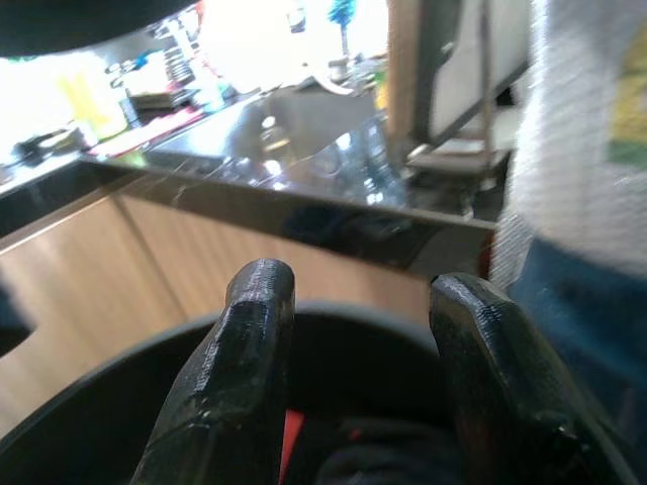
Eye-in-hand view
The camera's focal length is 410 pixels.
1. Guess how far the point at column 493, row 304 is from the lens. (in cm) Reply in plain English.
The scene depth at the point at column 493, row 304 is 7.6 centimetres.
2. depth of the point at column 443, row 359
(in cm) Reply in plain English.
The distance from the camera to the point at column 443, row 359 is 9.8 centimetres.
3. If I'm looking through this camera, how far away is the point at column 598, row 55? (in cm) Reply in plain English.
Looking through the camera, the point at column 598, row 55 is about 16.9 centimetres away.
